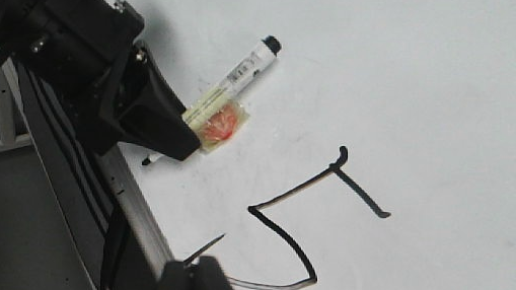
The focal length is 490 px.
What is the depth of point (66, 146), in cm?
65.0
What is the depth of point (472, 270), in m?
0.268
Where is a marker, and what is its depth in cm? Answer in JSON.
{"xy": [263, 56], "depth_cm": 33.5}
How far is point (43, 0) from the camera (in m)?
0.269
